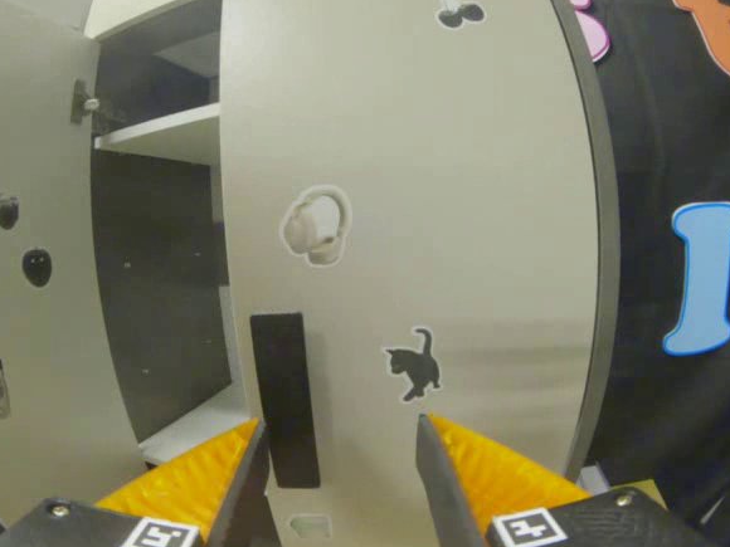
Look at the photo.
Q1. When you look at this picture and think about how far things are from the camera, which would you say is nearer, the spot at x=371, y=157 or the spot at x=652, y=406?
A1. spot at x=371, y=157

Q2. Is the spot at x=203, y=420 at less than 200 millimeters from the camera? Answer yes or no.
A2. No

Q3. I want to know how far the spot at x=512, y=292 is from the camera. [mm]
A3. 275

